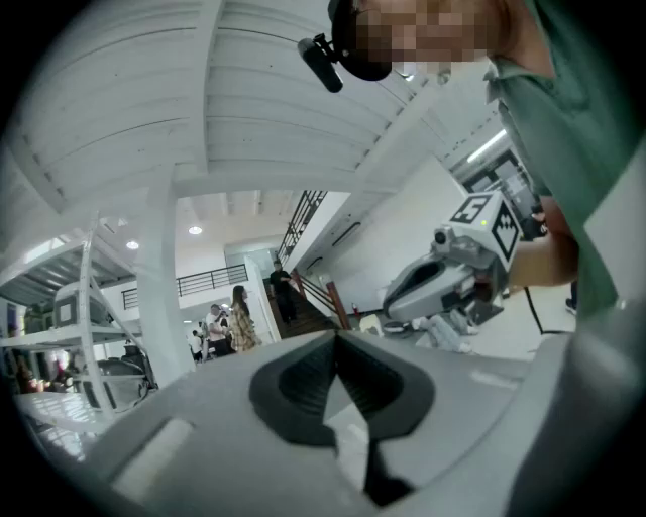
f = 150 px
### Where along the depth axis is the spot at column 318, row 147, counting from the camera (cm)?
about 162.8 cm

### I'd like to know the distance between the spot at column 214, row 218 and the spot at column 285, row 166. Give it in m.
about 6.961 m

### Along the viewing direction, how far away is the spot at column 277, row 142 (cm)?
about 137.5 cm

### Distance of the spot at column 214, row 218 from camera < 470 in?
yes

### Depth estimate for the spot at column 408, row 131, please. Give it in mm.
about 1612 mm

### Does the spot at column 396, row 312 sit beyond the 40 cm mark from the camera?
no

